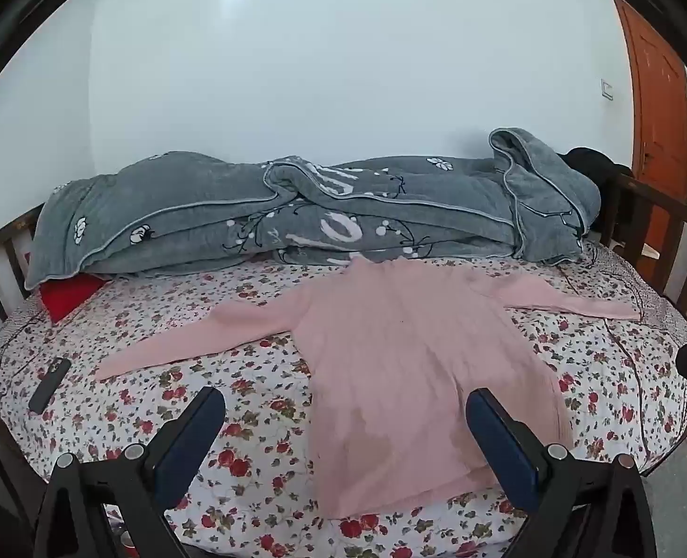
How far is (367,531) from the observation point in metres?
0.212

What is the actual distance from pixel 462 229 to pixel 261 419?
602 millimetres

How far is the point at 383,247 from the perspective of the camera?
0.686 metres

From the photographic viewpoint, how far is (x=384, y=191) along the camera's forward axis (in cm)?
70.4

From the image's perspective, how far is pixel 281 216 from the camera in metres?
0.662

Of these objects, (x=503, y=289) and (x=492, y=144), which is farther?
(x=492, y=144)

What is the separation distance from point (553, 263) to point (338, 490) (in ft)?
2.507

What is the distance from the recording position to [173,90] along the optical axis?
759mm

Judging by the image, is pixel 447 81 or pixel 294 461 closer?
pixel 294 461

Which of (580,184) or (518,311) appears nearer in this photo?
(518,311)

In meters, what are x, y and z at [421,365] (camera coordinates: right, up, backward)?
(0.106, -0.116, -0.371)

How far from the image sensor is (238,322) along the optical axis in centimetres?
48.4

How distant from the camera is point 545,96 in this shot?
77.0 cm

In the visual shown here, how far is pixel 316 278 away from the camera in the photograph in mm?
645

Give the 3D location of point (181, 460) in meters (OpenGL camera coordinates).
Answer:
(-0.053, -0.057, -0.070)

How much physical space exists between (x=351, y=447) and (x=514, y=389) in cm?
22.3

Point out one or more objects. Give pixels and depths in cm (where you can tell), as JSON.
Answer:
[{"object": "flowery bedsheet", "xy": [256, 450], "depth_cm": 27.8}, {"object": "dark phone", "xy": [49, 384]}, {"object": "grey blanket", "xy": [303, 216], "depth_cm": 66.2}]

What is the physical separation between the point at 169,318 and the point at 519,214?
0.859m
